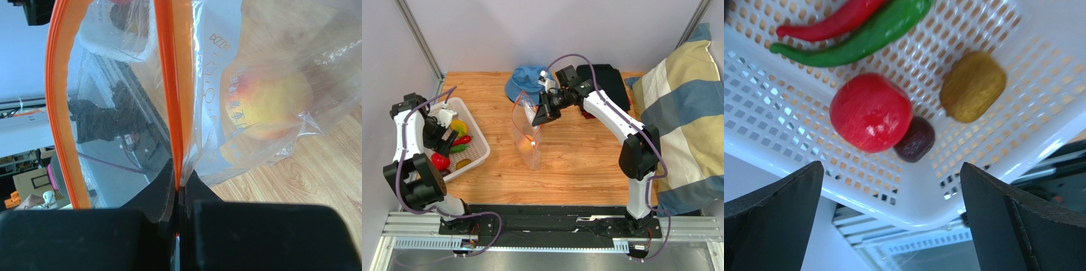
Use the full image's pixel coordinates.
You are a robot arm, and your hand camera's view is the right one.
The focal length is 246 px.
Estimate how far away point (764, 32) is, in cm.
24.4
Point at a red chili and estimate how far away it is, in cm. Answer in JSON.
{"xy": [835, 19], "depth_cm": 21.3}
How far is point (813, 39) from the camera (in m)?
0.228
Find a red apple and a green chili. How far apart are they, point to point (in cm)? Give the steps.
Red apple: pixel (870, 112), depth: about 21.2 cm
Green chili: pixel (874, 34), depth: about 21.6 cm
Difference across the image: about 7.0 cm
Depth difference = 21.6 - 21.2 = 0.4 cm
Straight-line distance = sqrt(difference across the image^2 + depth difference^2) = sqrt(7.0^2 + 0.4^2) = 7.0 cm
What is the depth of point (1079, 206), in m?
0.375
